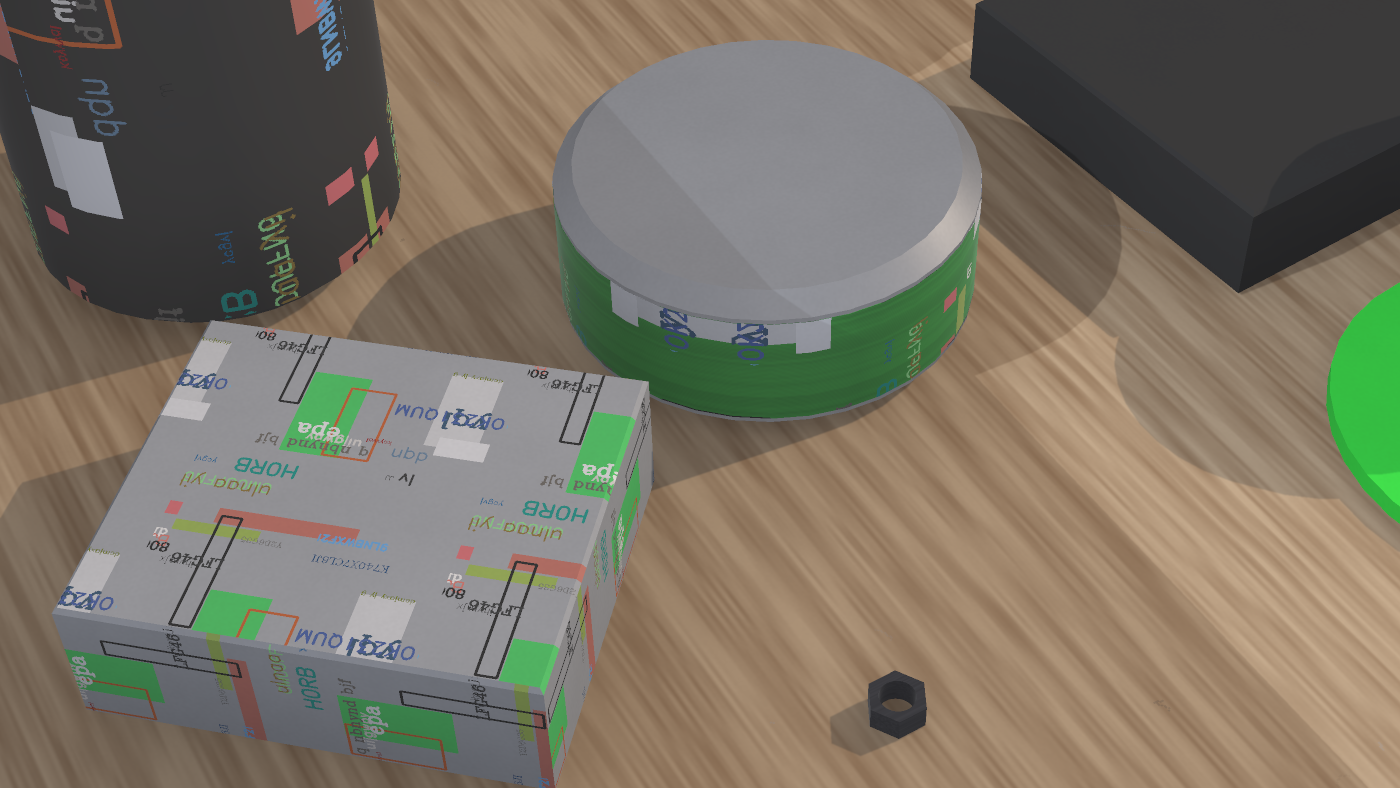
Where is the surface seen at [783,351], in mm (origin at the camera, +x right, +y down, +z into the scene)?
(16, -8, 419)

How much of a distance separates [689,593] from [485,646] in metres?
0.055

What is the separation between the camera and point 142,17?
40.0 centimetres

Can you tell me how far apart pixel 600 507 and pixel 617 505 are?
1.0cm

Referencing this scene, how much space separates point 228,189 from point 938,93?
0.549ft

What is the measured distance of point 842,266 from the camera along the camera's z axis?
41.7cm

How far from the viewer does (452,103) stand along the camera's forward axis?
0.511 metres

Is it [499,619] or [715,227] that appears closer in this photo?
[499,619]

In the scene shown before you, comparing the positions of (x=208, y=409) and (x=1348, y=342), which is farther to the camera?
(x=1348, y=342)

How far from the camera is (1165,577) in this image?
408 mm

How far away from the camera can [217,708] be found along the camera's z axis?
1.254 feet

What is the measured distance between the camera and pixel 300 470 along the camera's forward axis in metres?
0.393

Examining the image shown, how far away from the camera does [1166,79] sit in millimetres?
475

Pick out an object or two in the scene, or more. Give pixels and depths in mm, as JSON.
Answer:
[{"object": "box", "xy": [366, 552], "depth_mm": 379}]

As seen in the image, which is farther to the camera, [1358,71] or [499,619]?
[1358,71]

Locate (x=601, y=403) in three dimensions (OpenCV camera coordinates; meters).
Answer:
(-0.018, 0.002, 0.403)

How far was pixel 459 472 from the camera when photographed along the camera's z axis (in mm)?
392
